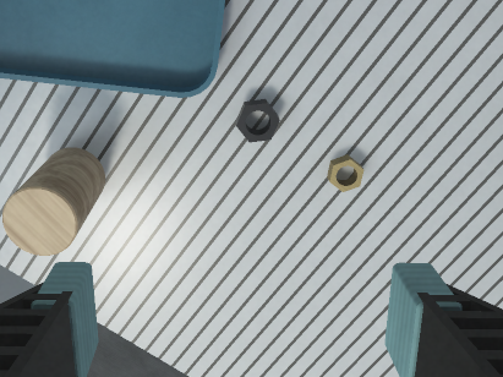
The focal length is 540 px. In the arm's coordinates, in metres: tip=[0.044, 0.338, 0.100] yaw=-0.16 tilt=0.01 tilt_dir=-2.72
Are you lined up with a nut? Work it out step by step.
Nut: pixel (262, 132)
Where the gripper would land: (232, 105)
Offset right in the image ≈ 0.015 m
Offset up in the image ≈ -0.012 m
Image right, in the arm's axes = (cos(yaw), sin(yaw)) = (cos(-0.16), sin(-0.16)) = (0.987, -0.159)
Image up, in the arm's axes = (-sin(yaw), cos(yaw)) = (0.159, 0.987)
Move = offset right · image right + offset up · image up = 0.015 · (0.987, -0.159) + (-0.012) · (0.159, 0.987) = (0.013, -0.014) m
New position = tip + move = (0.044, 0.338) + (0.013, -0.014) = (0.057, 0.324) m
Length of the move = √(0.013² + (-0.014)²) = 0.019 m
Lined up (within 0.02 m)? 0.019 < 0.02, so yes
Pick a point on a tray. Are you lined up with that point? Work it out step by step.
Tray: pixel (80, 9)
Where the gripper would land: (232, 105)
Offset right in the image ≈ -0.075 m
Offset up in the image ≈ 0.050 m
Image right, in the arm's axes = (cos(yaw), sin(yaw)) = (cos(-0.16), sin(-0.16)) = (0.987, -0.159)
Image up, in the arm's axes = (-sin(yaw), cos(yaw)) = (0.159, 0.987)
Move = offset right · image right + offset up · image up = -0.075 · (0.987, -0.159) + 0.050 · (0.159, 0.987) = (-0.066, 0.061) m
New position = tip + move = (0.044, 0.338) + (-0.066, 0.061) = (-0.022, 0.399) m
Length of the move = √((-0.066)² + 0.061²) = 0.090 m
Lined up (within 0.02 m)? 0.090 ≥ 0.02, so no
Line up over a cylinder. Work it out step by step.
Cylinder: pixel (54, 202)
Where the gripper would land: (232, 105)
Offset right in the image ≈ -0.078 m
Offset up in the image ≈ -0.029 m
Image right, in the arm's axes = (cos(yaw), sin(yaw)) = (cos(-0.16), sin(-0.16)) = (0.987, -0.159)
Image up, in the arm's axes = (-sin(yaw), cos(yaw)) = (0.159, 0.987)
Move = offset right · image right + offset up · image up = -0.078 · (0.987, -0.159) + (-0.029) · (0.159, 0.987) = (-0.082, -0.016) m
New position = tip + move = (0.044, 0.338) + (-0.082, -0.016) = (-0.038, 0.322) m
Length of the move = √((-0.082)² + (-0.016)²) = 0.084 m
Lined up already (within 0.02 m)? 0.084 ≥ 0.02, so no
